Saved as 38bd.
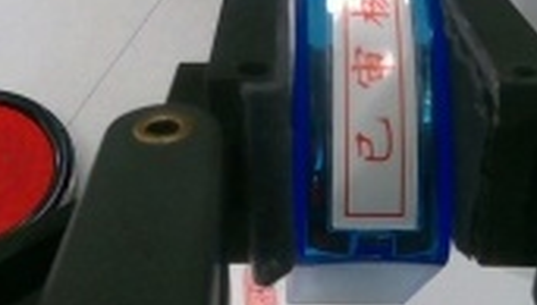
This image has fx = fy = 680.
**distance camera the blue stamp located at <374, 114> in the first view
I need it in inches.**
3.3 inches.

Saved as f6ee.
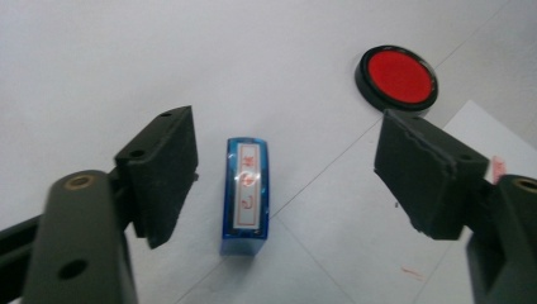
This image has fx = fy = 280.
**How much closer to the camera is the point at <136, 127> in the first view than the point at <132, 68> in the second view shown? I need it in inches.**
4.9 inches.

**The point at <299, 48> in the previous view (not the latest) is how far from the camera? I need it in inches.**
3.4 inches.

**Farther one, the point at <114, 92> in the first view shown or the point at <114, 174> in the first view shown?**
The point at <114, 92> in the first view shown.

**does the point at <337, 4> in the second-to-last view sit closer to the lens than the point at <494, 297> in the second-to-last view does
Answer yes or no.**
Yes.

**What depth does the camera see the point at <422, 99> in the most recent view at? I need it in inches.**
8.6 inches.

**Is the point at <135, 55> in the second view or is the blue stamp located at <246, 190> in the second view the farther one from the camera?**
The point at <135, 55> in the second view.

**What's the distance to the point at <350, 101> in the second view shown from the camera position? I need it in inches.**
8.7 inches.

